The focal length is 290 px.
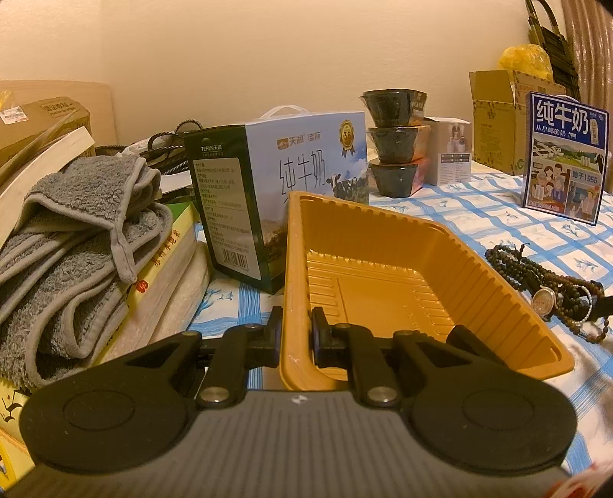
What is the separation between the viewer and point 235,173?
0.29m

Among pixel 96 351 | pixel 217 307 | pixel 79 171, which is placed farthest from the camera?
pixel 217 307

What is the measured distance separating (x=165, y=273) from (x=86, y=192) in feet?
0.39

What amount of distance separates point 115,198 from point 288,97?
1.11 metres

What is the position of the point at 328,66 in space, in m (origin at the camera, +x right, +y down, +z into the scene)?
(0.136, -0.767, 1.071)

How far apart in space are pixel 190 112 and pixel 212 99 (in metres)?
0.12

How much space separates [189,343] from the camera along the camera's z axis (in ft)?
0.27

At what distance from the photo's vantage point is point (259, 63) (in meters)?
1.04

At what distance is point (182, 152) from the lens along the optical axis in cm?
79.4

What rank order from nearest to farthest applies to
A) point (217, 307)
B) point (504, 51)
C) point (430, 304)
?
point (430, 304) < point (217, 307) < point (504, 51)

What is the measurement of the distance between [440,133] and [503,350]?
0.62 m

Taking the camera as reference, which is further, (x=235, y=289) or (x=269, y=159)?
(x=235, y=289)

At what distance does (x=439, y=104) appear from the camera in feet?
3.86

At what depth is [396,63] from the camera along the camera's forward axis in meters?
1.08

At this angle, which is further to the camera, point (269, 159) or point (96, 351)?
point (269, 159)

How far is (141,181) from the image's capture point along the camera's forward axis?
0.774 ft

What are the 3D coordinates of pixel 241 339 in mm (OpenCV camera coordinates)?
(-20, 34, 95)

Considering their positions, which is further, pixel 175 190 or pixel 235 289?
pixel 175 190

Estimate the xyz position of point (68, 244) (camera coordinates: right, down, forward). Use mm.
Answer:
(-175, 1, 166)

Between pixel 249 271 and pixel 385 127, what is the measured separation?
0.46m

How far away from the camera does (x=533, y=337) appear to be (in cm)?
16.1

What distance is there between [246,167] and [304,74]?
1.03 metres

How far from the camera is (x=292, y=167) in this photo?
326mm
